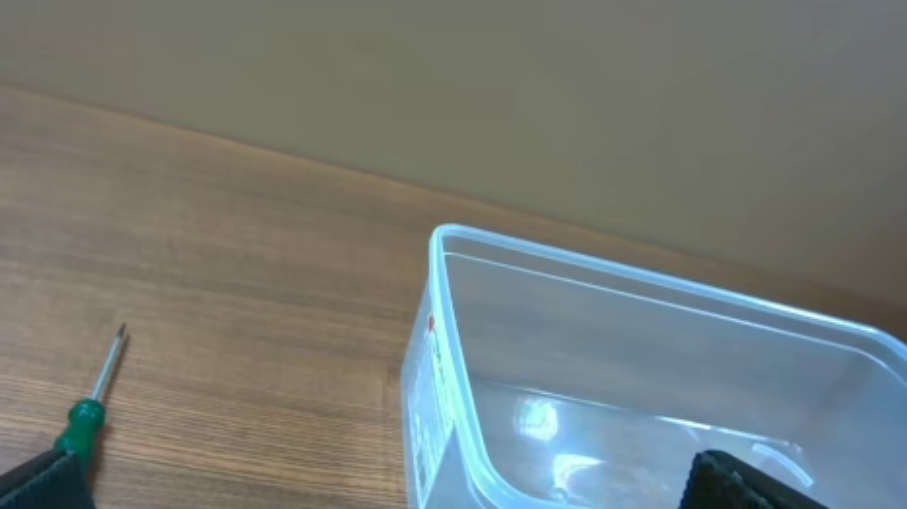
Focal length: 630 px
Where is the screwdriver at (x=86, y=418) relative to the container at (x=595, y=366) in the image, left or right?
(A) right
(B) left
(B)
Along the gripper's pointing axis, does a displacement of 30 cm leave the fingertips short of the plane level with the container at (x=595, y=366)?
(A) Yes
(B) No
(B)
